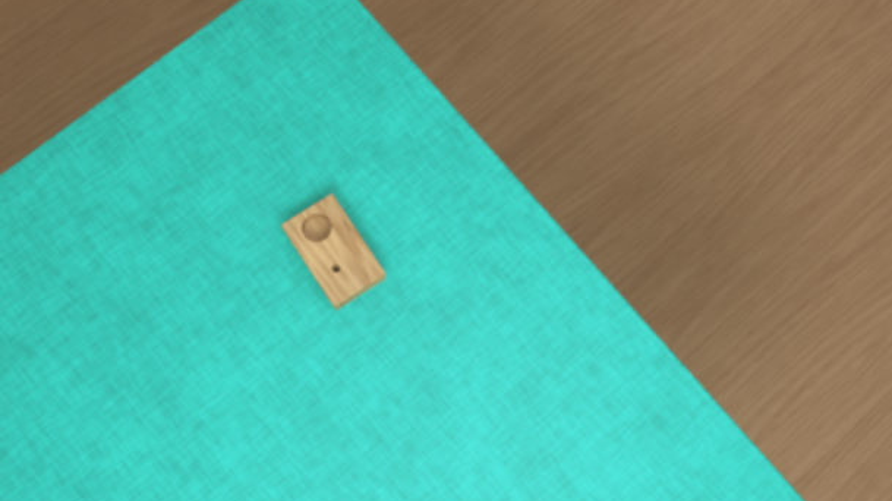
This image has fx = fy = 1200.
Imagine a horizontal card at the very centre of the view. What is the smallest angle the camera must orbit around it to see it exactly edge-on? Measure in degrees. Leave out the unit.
77
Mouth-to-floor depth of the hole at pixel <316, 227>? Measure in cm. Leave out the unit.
1.6
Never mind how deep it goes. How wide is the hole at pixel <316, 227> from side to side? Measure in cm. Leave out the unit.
2.9
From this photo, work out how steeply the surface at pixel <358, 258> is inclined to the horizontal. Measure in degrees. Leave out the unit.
0
